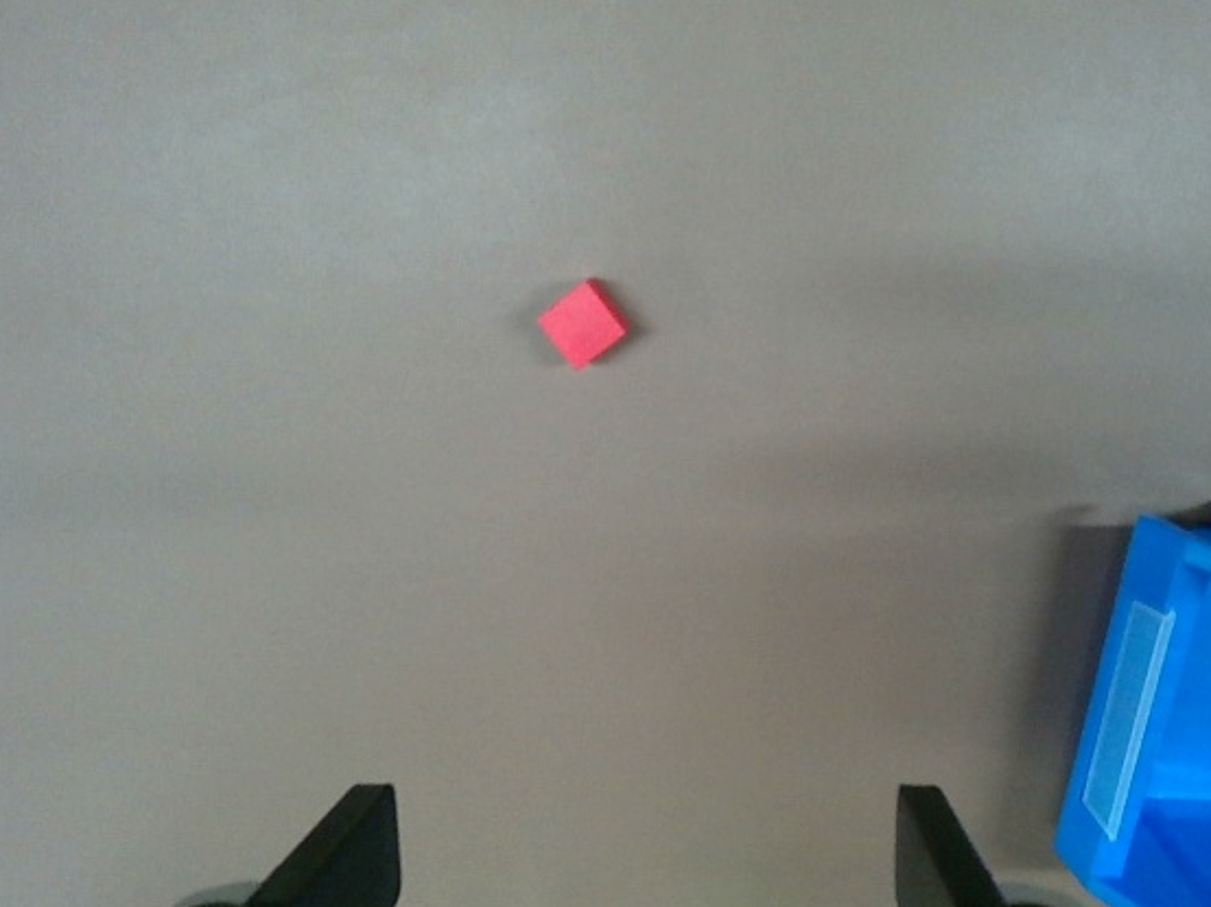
* **the small bright red cube grasp width:** 3.9cm
